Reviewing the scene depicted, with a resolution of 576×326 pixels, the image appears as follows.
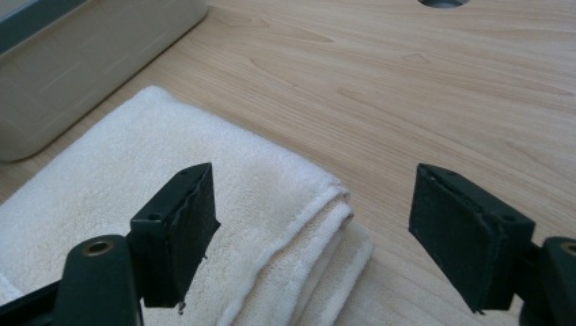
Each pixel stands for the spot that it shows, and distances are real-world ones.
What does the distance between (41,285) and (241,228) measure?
0.09m

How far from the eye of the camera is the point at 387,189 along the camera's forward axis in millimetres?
175

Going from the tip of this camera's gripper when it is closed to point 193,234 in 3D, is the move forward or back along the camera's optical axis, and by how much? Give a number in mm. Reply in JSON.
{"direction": "back", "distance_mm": 35}

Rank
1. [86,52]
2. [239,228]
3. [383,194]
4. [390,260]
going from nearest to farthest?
[239,228]
[390,260]
[383,194]
[86,52]

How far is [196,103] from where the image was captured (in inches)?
9.65

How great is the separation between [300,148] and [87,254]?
0.502ft

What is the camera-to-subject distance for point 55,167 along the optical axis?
0.15 m

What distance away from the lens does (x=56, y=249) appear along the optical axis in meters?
0.13

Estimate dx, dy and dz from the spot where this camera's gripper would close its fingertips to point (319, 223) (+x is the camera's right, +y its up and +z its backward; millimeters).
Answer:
(4, -18, -6)

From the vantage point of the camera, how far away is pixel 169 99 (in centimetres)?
17.0

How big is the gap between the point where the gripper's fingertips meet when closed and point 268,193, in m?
0.02

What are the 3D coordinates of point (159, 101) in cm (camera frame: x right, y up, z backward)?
(-7.3, 3.5, -16.7)

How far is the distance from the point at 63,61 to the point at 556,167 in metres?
0.34

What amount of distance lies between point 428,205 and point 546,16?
0.856ft

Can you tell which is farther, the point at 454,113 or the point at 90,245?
the point at 454,113

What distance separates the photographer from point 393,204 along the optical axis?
0.556 feet

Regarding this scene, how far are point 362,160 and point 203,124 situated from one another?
0.10 metres

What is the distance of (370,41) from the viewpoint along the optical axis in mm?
255

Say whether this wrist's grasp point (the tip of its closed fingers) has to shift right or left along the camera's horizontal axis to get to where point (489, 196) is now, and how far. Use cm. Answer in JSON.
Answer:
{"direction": "right", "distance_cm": 4.1}

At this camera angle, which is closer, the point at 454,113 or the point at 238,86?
the point at 454,113

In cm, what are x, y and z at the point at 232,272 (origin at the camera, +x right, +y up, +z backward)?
(-2.2, -4.5, -12.1)

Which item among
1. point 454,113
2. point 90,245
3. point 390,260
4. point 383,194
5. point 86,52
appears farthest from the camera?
point 86,52

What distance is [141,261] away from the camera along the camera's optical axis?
0.213ft

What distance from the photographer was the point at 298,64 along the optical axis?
0.25 m

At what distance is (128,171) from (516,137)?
0.736ft

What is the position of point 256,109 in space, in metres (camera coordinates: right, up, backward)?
(-0.024, 0.042, -0.231)

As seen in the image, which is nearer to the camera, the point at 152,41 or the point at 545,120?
the point at 545,120
